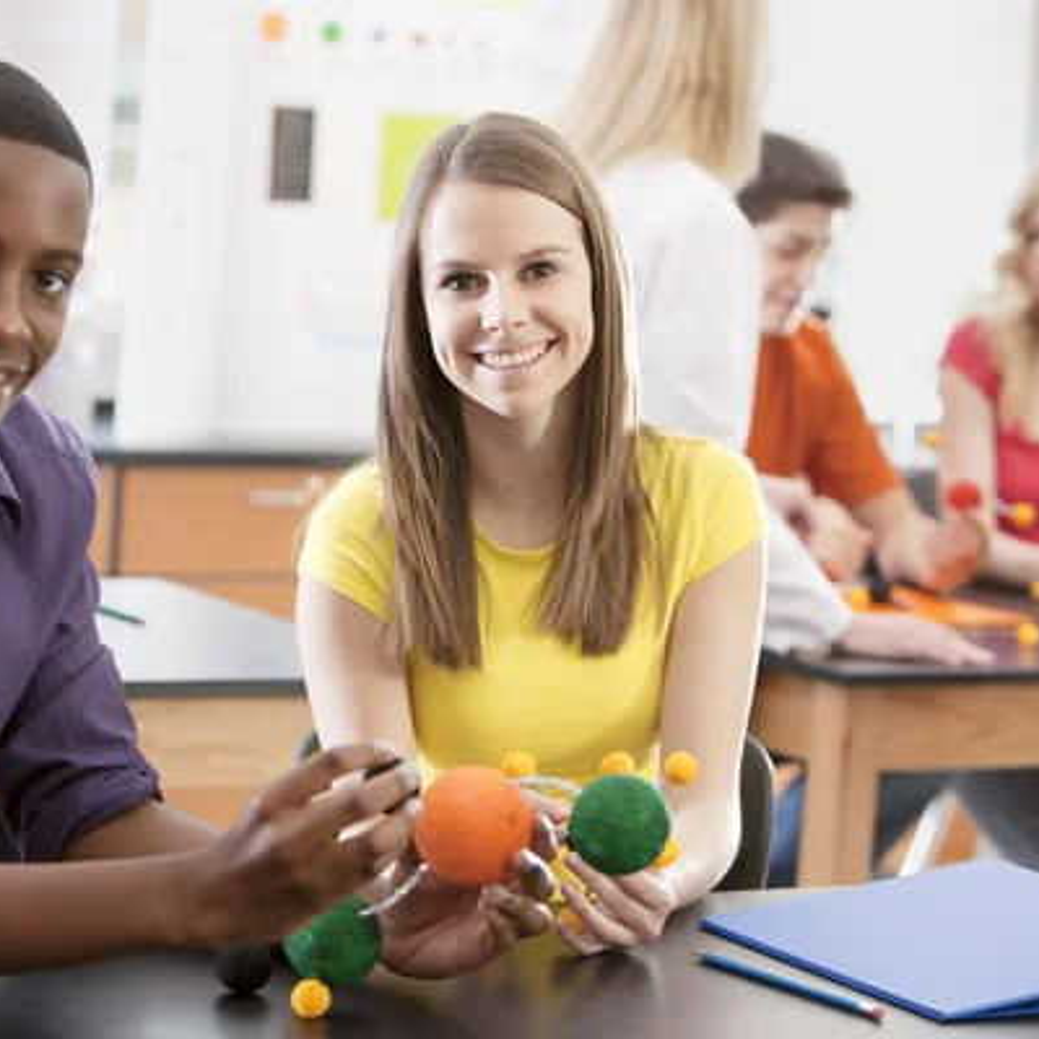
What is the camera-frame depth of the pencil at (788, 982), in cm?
165.5
